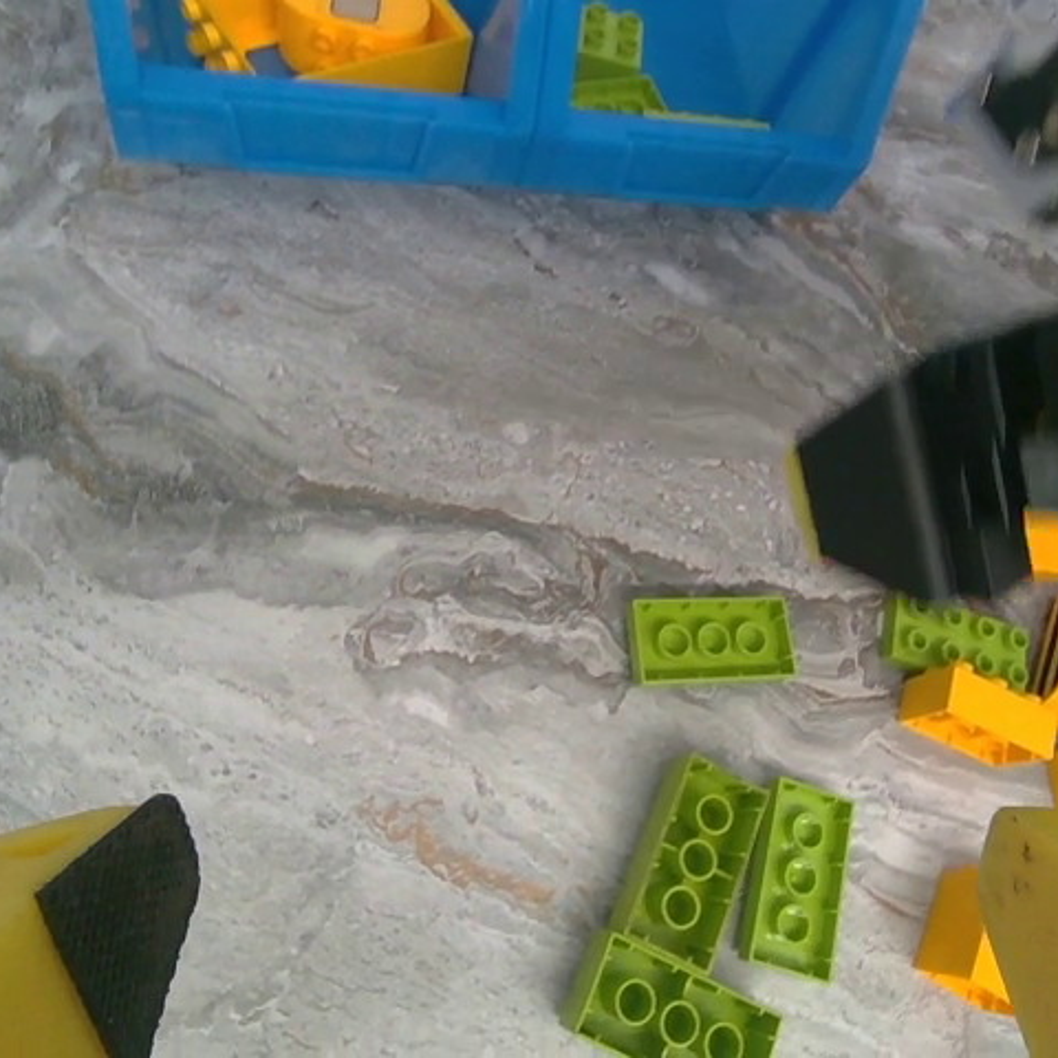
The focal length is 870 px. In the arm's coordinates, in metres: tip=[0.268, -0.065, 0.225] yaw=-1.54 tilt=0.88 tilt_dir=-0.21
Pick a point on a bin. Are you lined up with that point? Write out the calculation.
Bin: at (514, 100)
Where the gripper would land if lowered vertically: (405, 884)
Offset right in the image: about 0.015 m
Offset up in the image: about 0.272 m
Image right, in the arm's axes = (cos(yaw), sin(yaw)) = (cos(-1.54), sin(-1.54)) = (0.031, -1.000)
Image up, in the arm's axes = (-sin(yaw), cos(yaw)) = (1.000, 0.031)
Move = offset right * image right + offset up * image up = 0.015 * (0.031, -1.000) + 0.272 * (1.000, 0.031) = (0.272, -0.007) m
Target = tip + move = (0.268, -0.065) + (0.272, -0.007) = (0.540, -0.072) m
Length of the move = sqrt(0.272^2 + (-0.007)^2) = 0.272 m
Lined up (within 0.02 m)? 0.272 >= 0.02, so no
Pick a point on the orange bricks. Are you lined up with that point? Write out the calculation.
Orange bricks: at (1008, 710)
Where the gripper would land if lowered vertically: (405, 884)
Offset right in the image: about 0.222 m
Offset up in the image: about 0.061 m
Image right, in the arm's axes = (cos(yaw), sin(yaw)) = (cos(-1.54), sin(-1.54)) = (0.031, -1.000)
Image up, in the arm's axes = (-sin(yaw), cos(yaw)) = (1.000, 0.031)
Move = offset right * image right + offset up * image up = 0.222 * (0.031, -1.000) + 0.061 * (1.000, 0.031) = (0.068, -0.220) m
Target = tip + move = (0.268, -0.065) + (0.068, -0.220) = (0.336, -0.285) m
Length of the move = sqrt(0.068^2 + (-0.220)^2) = 0.230 m
Lined up (within 0.02 m)? 0.230 >= 0.02, so no
